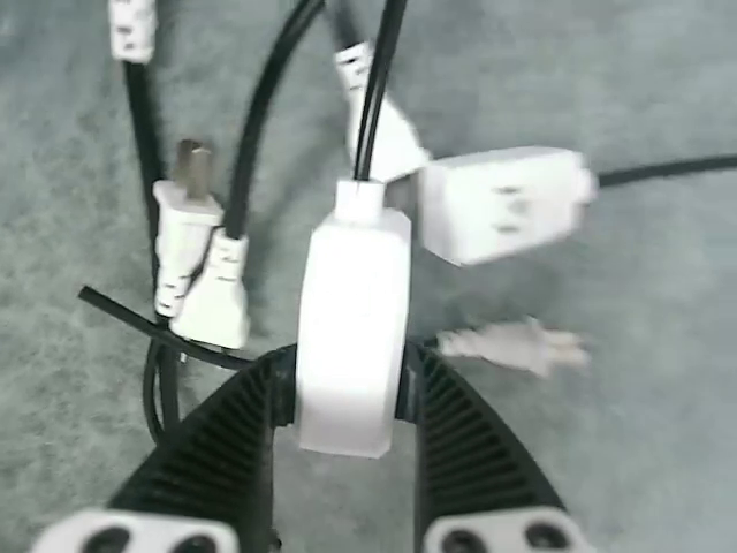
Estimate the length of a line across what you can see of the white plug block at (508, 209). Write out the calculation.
Physical span ≈ 3.2 cm
Edges: (499, 151), (516, 252)
Apparent span = √((516 - 499)² + (252 - 151)²) = 102 px
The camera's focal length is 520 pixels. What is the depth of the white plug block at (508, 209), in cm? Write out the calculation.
Distance = focal length · physical span / apparent span = 520 · 3.2 / 102 = 16.3 cm
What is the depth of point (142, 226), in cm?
15.9
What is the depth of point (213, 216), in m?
0.154
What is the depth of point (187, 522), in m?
0.075
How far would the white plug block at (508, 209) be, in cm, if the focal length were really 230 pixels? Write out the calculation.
Distance = focal length · physical span / apparent span = 230 · 3.2 / 102 = 7.2 cm
